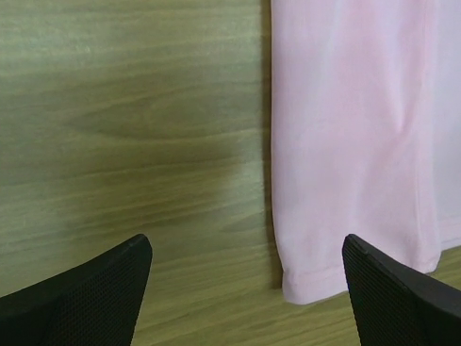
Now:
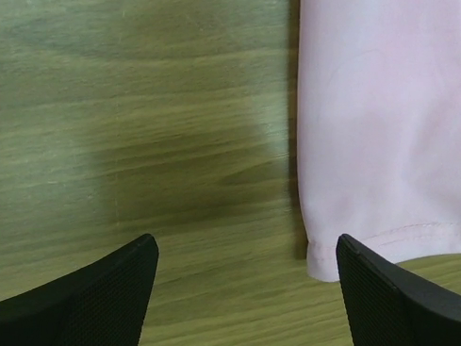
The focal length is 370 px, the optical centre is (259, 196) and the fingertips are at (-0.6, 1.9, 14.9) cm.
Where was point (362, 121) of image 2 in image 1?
[321, 174]
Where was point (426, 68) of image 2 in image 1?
[366, 133]
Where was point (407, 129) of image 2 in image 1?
[356, 179]
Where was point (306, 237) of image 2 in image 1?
[282, 269]
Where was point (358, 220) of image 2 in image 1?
[323, 252]
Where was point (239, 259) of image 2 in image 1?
[237, 295]
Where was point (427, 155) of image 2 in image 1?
[372, 198]
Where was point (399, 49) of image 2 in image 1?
[345, 120]
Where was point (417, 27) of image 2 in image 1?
[357, 103]
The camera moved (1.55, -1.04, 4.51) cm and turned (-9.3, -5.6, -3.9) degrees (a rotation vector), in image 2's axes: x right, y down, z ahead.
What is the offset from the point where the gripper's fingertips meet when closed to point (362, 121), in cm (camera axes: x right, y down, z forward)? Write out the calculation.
Match in image 1: (321, 174)
Lens distortion: small
Without the rotation = (321, 174) rotated by (9.3, 5.6, 3.9) degrees = (364, 117)
Disparity in y = 117 − 121 = -4 px, too small to triangulate
Estimated depth ≈ 16.5 cm
Right of the camera = (x − centre x) × depth ÷ focal length = (362 − 259) × 16.5 ÷ 370 = 4.6 cm
Down from the camera = (y − centre y) × depth ÷ focal length = (121 − 196) × 16.5 ÷ 370 = -3.3 cm
From the fingertips = (right, down, depth) − fingertips = (4.6, -3.3, 16.5) − (-0.6, 1.9, 14.9) = (5.2, -5.2, 1.6) cm
Would closing now pinch that exact spot? no
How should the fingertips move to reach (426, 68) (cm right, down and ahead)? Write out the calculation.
Match in image 1: (366, 133)
Lens distortion: small
Without the rotation = (366, 133) rotated by (9.3, 5.6, 3.9) degrees = (419, 75)
Disparity in x = 419 − 426 = -7 px, too small to triangulate
Estimated depth ≈ 16.3 cm
Right of the camera = (x − centre x) × depth ÷ focal length = (426 − 259) × 16.3 ÷ 370 = 7.4 cm
Down from the camera = (y − centre y) × depth ÷ focal length = (68 − 196) × 16.3 ÷ 370 = -5.6 cm
From the fingertips = (right, down, depth) − fingertips = (7.4, -5.6, 16.3) − (-0.6, 1.9, 14.9) = (8.0, -7.5, 1.4) cm
Would closing now pinch that exact spot? no
